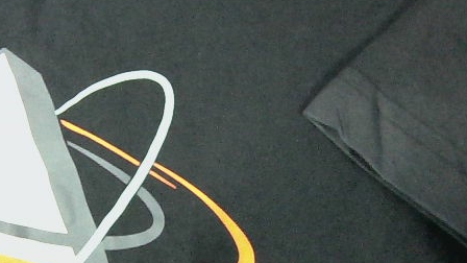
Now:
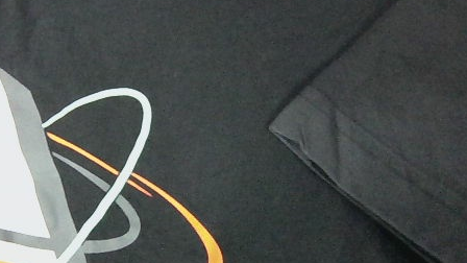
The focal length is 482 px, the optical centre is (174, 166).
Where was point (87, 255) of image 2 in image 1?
[107, 251]
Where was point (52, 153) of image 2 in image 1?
[67, 143]
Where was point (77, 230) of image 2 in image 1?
[96, 225]
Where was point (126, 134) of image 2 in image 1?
[147, 120]
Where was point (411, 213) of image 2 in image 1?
[462, 206]
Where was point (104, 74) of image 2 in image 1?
[121, 55]
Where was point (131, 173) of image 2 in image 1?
[154, 164]
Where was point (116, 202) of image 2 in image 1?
[137, 195]
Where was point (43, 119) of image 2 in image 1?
[56, 105]
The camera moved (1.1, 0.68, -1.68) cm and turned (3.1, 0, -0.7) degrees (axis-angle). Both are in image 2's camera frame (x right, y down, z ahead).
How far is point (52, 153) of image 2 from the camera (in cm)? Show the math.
Same point in image 1: (67, 143)
Lens distortion: small
With the camera's turn undone = (67, 143) rotated by (-3.1, 0, 0.7) degrees = (67, 168)
Parallax in x = 67 - 52 = 15 px
Pixels from centre = 67 - 174 = -107 px
Depth = (focal length * move right - pixels from centre * move ahead) / parallax = (482 * 1.1 - (-107) * (-1.68)) / 15 = (530.2 - 179.76) / 15 = 350.44 / 15 = 23.4 cm
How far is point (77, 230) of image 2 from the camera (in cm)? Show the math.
Same point in image 1: (96, 225)
Lens distortion: small
With the camera's turn undone = (96, 225) rotated by (-3.1, 0, 0.7) degrees = (94, 251)
Parallax in y = 251 - 230 = 21 px
Pixels from centre = 251 - 166 = 85 px
Depth = (focal length * move down - pixels from centre * move ahead) / parallax = (482 * 0.68 - 85 * (-1.68)) / 21 = (327.76 - (-142.8)) / 21 = 470.56 / 21 = 22.4 cm
